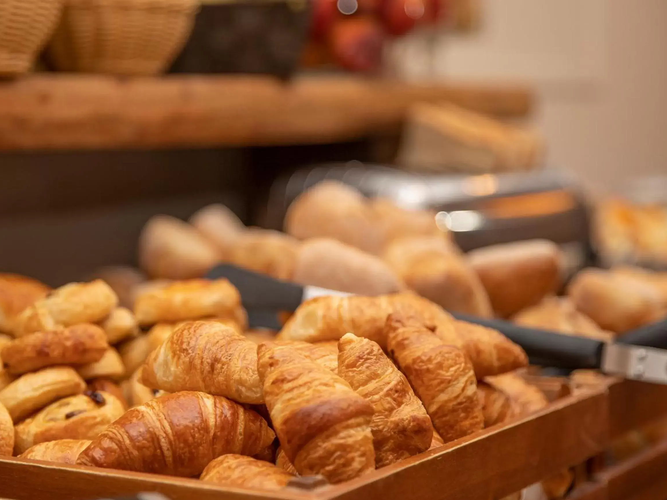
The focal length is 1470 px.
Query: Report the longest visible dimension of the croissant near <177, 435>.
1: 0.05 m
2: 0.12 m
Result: 2: 0.12 m
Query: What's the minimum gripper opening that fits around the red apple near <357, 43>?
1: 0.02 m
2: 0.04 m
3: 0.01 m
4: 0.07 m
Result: 4: 0.07 m
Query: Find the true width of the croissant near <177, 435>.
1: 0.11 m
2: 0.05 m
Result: 2: 0.05 m
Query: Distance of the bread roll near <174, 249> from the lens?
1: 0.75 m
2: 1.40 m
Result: 2: 1.40 m
